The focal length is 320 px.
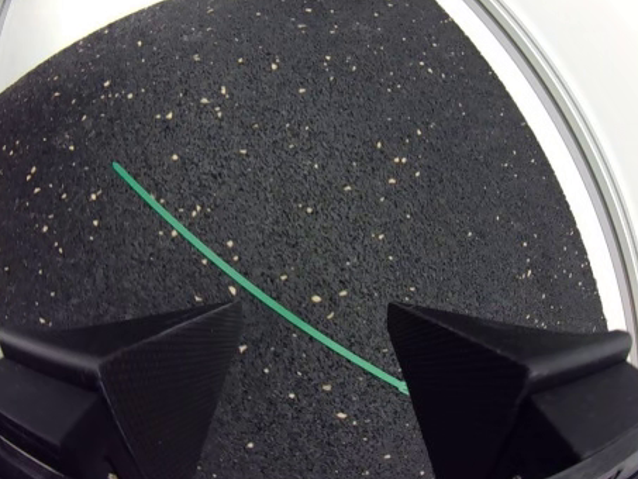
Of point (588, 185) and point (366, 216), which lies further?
point (588, 185)

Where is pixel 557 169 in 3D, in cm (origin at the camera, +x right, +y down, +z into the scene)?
(29.3, -8.2, 30.8)

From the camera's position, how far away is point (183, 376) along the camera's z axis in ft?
0.226

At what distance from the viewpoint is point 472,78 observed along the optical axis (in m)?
0.292

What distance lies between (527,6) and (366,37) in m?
0.281

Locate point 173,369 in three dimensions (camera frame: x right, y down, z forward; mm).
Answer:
(-33, 30, 64)

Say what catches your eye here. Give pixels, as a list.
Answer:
- green cable tie (252,290)

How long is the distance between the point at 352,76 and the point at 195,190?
0.171 metres

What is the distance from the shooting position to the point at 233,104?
24.0cm

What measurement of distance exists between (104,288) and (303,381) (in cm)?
16.3

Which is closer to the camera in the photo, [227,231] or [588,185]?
[227,231]

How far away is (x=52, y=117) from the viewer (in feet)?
0.687

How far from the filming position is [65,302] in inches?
7.53

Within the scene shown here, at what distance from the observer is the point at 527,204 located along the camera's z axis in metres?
0.274

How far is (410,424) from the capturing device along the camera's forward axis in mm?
220

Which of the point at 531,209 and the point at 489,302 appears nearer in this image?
the point at 489,302

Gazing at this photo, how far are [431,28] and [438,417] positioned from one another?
0.381m

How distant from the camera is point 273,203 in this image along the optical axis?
232mm
